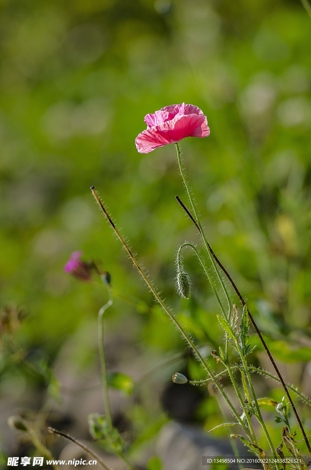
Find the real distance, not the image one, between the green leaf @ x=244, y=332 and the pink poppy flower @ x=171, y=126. 6.0 in or so.
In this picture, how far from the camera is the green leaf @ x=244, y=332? That's 15.6 in.
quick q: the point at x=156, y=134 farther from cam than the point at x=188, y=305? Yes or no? No.
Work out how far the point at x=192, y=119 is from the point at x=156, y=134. About 1.1 in.
